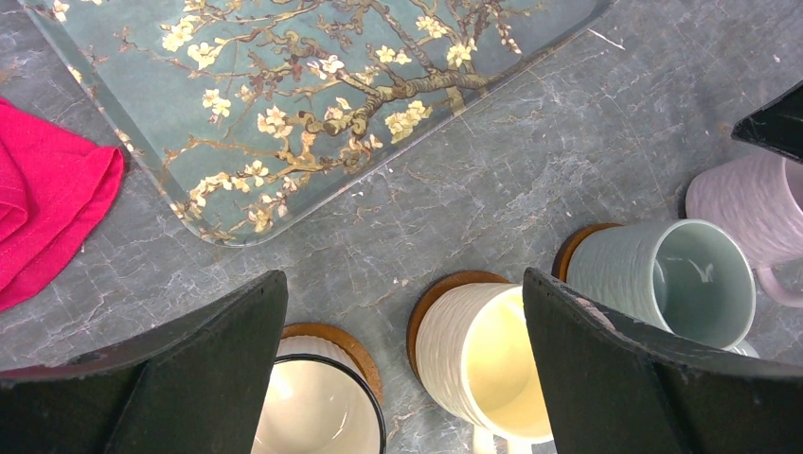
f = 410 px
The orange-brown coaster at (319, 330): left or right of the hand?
left
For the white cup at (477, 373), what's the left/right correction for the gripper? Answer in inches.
It comes to 2.2 in right.
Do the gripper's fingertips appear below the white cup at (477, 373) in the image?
No.
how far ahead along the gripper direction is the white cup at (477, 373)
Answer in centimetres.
About 3.5 cm.
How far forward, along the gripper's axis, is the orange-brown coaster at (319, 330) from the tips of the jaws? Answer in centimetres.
Approximately 5.1 cm.
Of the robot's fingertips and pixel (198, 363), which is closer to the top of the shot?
The robot's fingertips are nearer the top of the shot than pixel (198, 363).
